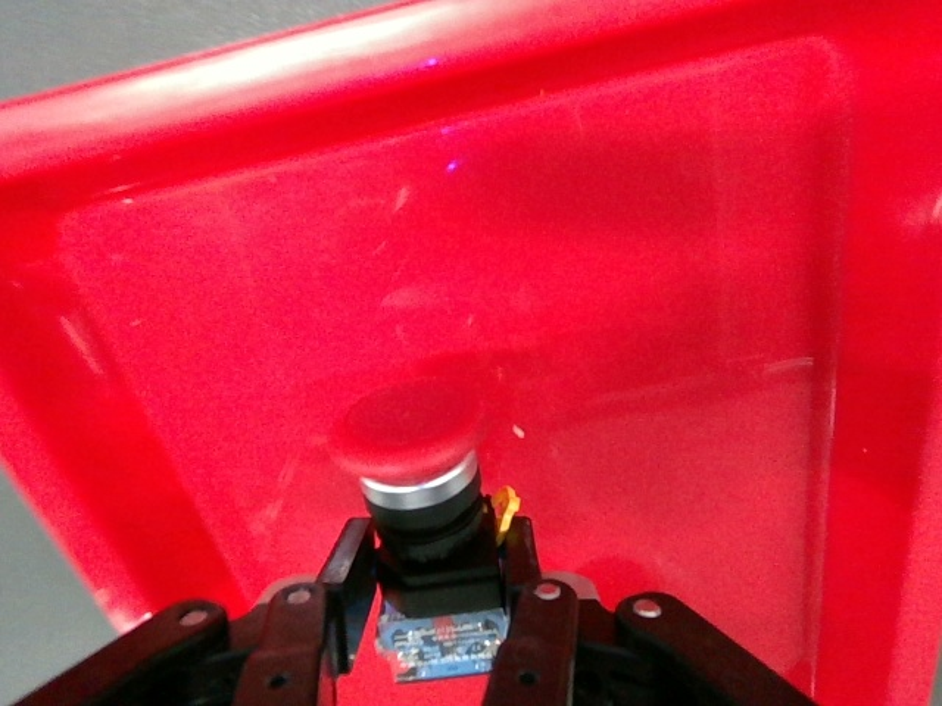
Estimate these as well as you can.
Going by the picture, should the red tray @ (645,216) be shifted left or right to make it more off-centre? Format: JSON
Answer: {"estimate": "right"}
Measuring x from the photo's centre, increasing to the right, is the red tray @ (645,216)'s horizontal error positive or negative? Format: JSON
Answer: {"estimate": "positive"}
